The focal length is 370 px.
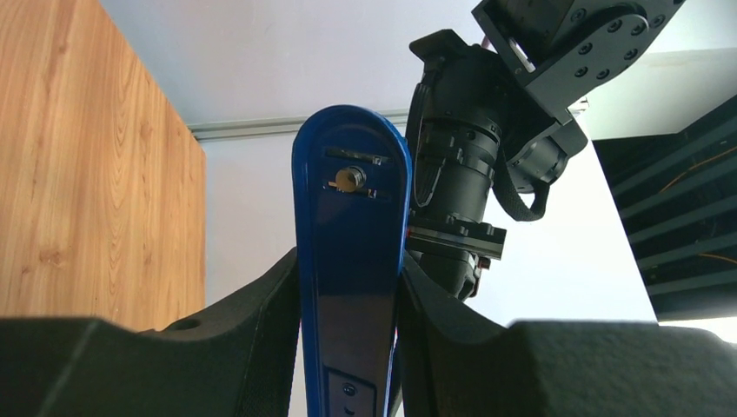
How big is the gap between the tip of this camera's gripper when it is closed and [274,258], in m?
0.658

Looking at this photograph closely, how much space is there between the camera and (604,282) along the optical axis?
2.675 feet

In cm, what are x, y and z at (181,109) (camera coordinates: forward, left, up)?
(74.7, 37.0, 19.4)

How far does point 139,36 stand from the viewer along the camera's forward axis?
56.7 cm

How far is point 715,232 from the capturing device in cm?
164.6

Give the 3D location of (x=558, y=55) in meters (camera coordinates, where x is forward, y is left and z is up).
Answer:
(0.180, -0.094, 0.073)

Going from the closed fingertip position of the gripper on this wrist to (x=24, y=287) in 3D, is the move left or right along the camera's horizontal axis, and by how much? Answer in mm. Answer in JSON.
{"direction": "left", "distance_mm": 271}

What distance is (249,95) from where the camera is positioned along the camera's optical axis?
2.445ft

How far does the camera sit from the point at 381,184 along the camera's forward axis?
0.102 m

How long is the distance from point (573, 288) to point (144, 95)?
0.886 metres

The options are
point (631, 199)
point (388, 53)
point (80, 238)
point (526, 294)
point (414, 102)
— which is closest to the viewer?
point (414, 102)

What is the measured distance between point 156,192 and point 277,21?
32.7 cm

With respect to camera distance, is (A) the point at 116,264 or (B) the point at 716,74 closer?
(A) the point at 116,264

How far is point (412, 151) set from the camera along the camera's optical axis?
0.218 m

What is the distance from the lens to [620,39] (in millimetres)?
173

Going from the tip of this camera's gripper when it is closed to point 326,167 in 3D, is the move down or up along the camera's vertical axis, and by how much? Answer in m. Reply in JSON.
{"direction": "up", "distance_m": 0.030}

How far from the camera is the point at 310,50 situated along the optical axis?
0.666 m

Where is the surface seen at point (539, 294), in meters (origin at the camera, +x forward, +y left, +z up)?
(0.788, -0.369, -0.188)

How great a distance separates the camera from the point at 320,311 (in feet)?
0.396

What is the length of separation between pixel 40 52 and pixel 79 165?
0.109 meters

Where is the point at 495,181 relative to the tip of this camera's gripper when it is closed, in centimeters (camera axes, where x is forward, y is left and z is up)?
(8.5, -8.8, 3.5)

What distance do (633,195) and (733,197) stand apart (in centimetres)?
44.2

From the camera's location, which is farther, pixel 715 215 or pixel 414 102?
pixel 715 215

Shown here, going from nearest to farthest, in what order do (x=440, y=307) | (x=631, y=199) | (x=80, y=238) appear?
(x=440, y=307) < (x=80, y=238) < (x=631, y=199)

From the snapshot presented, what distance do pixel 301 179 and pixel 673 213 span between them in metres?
2.287

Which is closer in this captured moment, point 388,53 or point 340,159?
point 340,159

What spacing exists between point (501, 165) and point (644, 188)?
2188 millimetres
